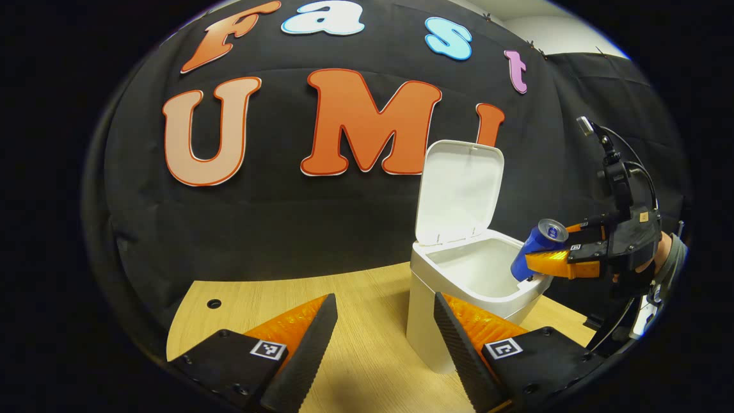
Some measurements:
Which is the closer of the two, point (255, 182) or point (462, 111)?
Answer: point (255, 182)
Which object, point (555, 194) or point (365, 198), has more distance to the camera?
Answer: point (555, 194)
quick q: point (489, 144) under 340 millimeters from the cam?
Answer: nope
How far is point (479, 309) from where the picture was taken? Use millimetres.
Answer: 102 millimeters
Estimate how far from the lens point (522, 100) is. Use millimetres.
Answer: 575 millimeters
